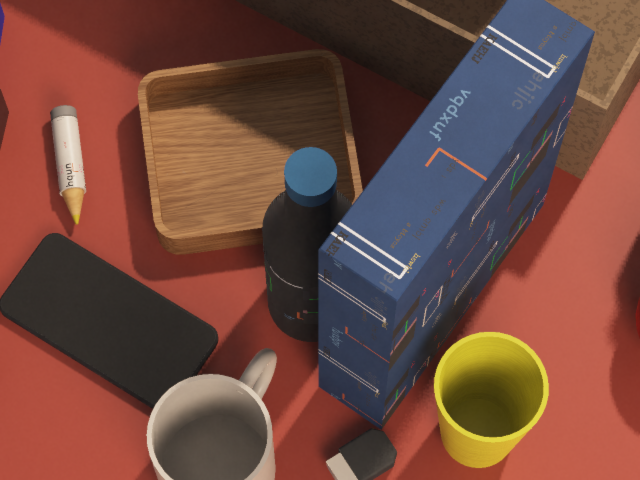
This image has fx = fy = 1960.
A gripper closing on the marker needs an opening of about 0.02m.
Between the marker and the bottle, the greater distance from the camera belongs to the marker.
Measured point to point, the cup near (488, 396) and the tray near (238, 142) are 0.25m apart.
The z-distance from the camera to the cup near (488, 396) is 1.29m.
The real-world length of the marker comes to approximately 0.09m.
